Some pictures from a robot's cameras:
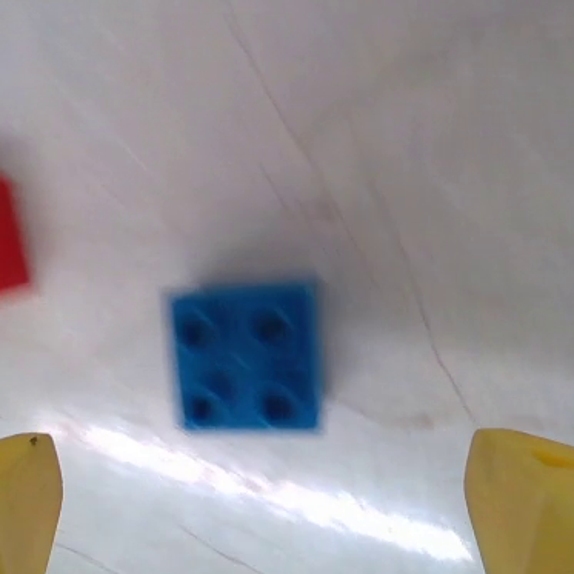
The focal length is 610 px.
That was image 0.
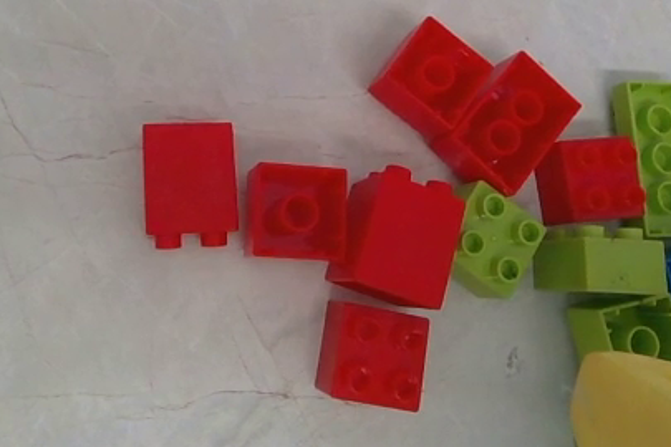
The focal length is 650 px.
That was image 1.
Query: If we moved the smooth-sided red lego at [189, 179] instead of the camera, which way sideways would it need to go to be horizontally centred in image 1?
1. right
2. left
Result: 1
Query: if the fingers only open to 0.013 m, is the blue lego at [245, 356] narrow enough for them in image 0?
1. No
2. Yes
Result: 1
